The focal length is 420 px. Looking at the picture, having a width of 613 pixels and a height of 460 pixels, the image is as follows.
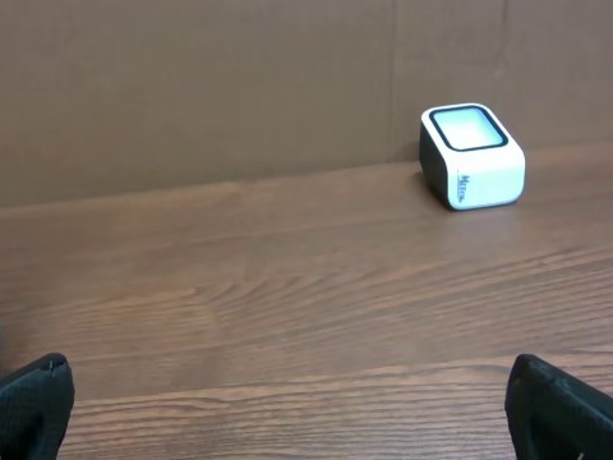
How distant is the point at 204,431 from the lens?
268mm

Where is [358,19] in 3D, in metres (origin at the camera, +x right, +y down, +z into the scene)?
(0.066, -0.273, 0.542)

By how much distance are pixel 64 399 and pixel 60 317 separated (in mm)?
341

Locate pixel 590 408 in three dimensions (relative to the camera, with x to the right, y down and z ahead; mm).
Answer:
(46, 29, 70)

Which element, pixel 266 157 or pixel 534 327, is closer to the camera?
pixel 534 327

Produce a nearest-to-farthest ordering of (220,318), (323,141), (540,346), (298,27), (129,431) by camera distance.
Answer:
(129,431)
(540,346)
(220,318)
(298,27)
(323,141)

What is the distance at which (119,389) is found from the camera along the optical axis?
30.0cm

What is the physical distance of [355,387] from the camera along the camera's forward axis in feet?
0.955

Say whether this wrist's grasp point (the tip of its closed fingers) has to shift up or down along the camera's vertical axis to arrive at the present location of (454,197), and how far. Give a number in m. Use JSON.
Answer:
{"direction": "up", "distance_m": 0.071}

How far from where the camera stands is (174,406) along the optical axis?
28.5 cm

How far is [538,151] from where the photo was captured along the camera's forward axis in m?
0.626

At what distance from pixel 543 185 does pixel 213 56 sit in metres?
0.459

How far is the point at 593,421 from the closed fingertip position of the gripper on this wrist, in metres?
0.059

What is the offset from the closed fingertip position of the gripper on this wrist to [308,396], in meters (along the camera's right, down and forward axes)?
(0.007, 0.082, 0.192)

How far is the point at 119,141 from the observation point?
1.992 ft

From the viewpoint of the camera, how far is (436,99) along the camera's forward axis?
59.9 centimetres

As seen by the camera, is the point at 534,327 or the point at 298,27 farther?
the point at 298,27

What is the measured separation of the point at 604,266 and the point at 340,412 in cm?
28.6

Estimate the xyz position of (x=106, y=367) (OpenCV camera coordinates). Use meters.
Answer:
(-0.159, 0.109, 0.319)

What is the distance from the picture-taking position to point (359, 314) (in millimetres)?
354

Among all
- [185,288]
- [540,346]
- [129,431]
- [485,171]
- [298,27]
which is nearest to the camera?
[129,431]

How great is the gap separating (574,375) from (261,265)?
10.81 inches

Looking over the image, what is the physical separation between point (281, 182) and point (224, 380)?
0.354 m

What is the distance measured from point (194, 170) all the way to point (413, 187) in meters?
0.326

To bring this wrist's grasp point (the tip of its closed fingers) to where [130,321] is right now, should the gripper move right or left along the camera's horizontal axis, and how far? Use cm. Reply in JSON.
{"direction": "left", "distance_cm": 15.3}

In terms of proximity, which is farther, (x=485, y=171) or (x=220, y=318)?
(x=485, y=171)

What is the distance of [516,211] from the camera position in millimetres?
482
